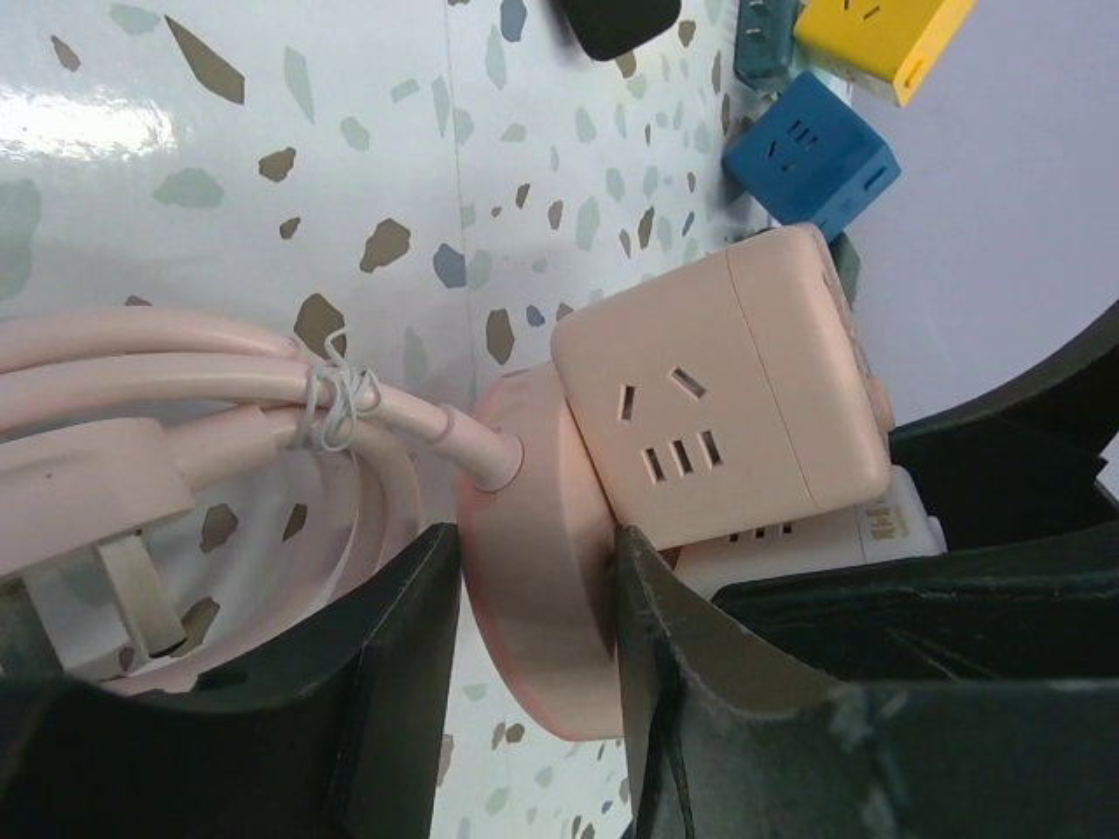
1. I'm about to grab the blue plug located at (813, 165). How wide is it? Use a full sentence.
Edge to edge, the blue plug located at (813, 165) spans 7 cm.
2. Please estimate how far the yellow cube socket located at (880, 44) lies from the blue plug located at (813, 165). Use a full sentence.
Going straight from the yellow cube socket located at (880, 44) to the blue plug located at (813, 165) covers 6 cm.
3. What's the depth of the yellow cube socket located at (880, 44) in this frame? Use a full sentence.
In this image, the depth of the yellow cube socket located at (880, 44) is roughly 33 cm.
